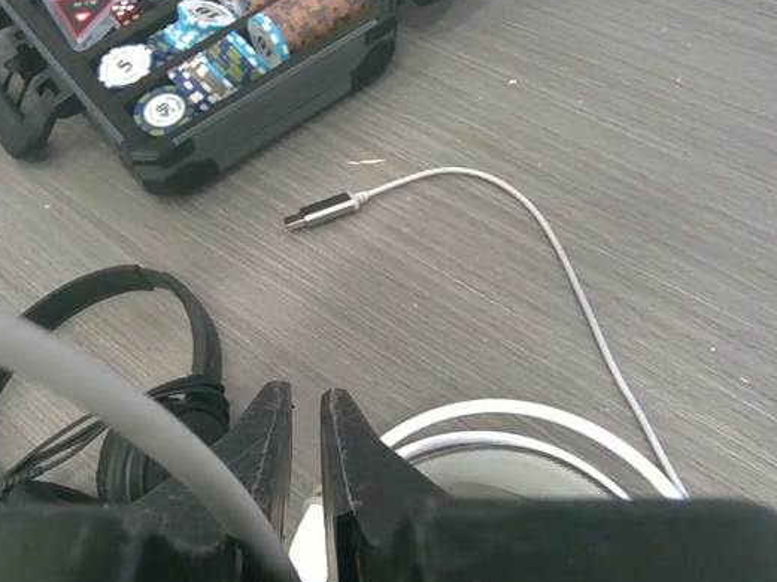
The sideways direction that takes the gripper toward the slim black on-ear headphones located at [194, 399] is left.
The position of the slim black on-ear headphones located at [194, 399], relative to the black foam-lined poker-chip case located at [32, 91] in the camera's left/right, up/down and forward/back directions, is 6 inches right, 8 inches down and 6 inches back.
